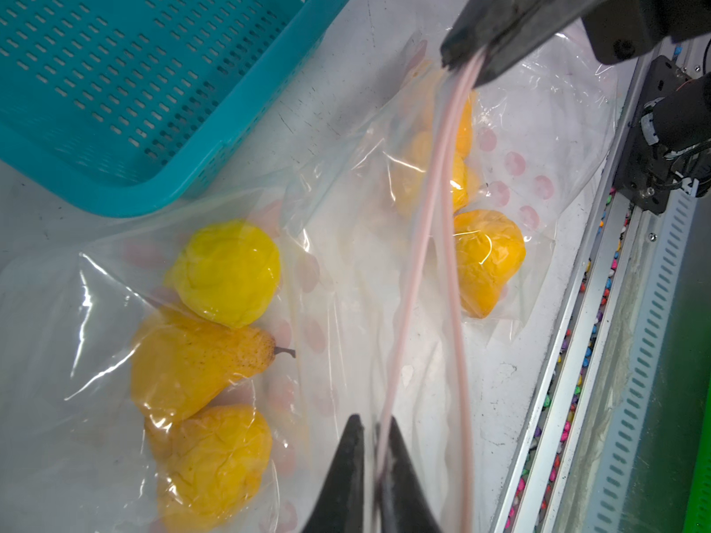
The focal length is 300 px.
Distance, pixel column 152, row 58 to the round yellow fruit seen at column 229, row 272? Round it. 0.20 m
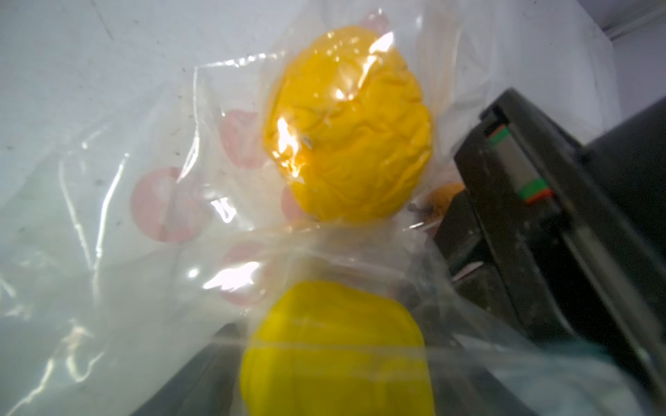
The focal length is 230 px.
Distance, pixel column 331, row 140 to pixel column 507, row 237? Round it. 0.06 m
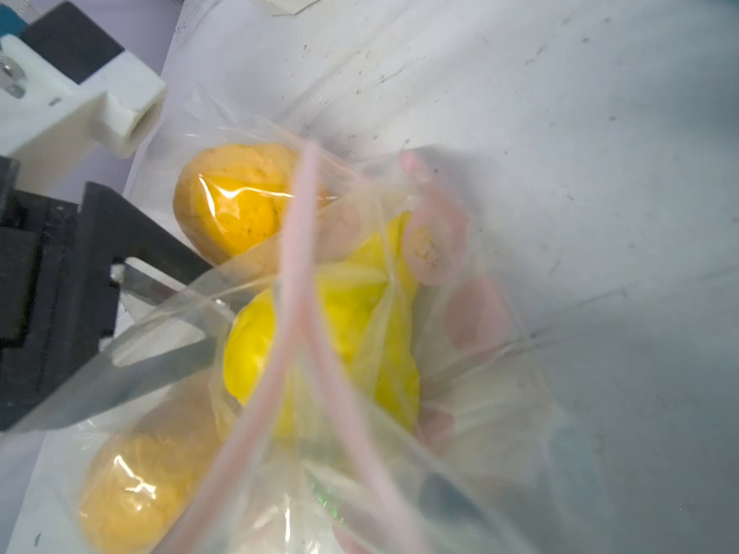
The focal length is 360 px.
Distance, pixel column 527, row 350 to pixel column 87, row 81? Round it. 0.18 m
